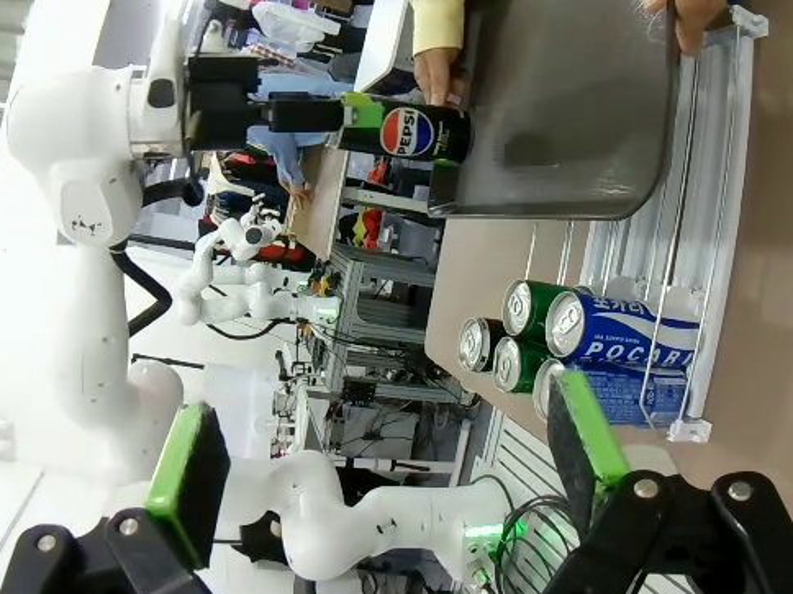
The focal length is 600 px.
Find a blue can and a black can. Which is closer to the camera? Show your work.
Blue can: pixel (592, 329), depth ≈ 43.3 cm
Black can: pixel (395, 128), depth ≈ 54.0 cm
Compare the depths: 43.3 < 54.0
Closer: blue can
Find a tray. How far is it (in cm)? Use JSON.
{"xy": [569, 63], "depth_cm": 48.6}
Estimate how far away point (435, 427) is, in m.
3.282
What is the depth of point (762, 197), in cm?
45.0
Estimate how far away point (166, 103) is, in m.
0.439
